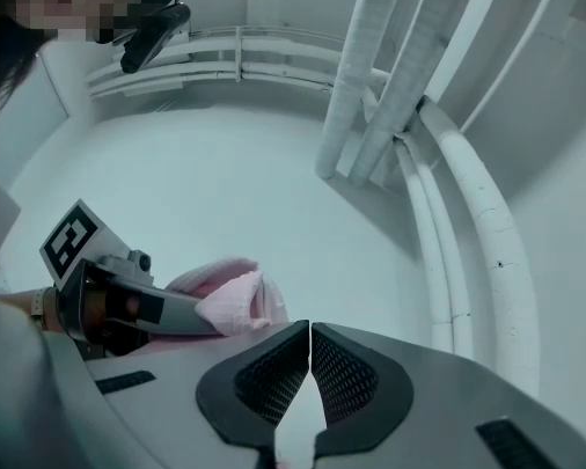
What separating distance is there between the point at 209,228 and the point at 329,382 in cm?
75.4

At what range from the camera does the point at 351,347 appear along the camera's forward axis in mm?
70

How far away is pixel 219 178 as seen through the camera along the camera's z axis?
33.81 inches

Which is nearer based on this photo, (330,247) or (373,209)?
(330,247)

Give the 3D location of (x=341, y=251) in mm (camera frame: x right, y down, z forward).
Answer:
(205, 75, 728)

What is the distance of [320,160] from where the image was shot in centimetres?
86.4

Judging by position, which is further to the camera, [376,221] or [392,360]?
[376,221]

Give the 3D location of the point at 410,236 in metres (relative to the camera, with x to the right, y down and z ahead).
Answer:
(0.616, 0.014, 0.801)

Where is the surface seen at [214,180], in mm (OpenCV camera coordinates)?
(-406, -278, 853)

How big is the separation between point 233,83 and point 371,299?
2334 mm

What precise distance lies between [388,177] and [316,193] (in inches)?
18.34

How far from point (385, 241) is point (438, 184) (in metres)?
0.382

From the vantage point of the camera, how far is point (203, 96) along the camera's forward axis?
1356 millimetres

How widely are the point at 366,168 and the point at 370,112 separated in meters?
0.309

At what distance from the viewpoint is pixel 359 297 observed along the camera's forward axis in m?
0.640

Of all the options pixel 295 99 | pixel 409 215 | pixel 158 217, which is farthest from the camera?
pixel 295 99

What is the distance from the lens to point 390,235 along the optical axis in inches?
31.21

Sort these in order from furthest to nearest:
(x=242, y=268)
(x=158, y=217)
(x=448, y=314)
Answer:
(x=158, y=217) > (x=448, y=314) > (x=242, y=268)

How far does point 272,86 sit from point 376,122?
153.6 cm

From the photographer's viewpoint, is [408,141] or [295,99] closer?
[408,141]

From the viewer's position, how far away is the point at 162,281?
59.5 centimetres

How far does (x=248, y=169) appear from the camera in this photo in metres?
0.906

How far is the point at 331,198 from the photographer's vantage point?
0.866m
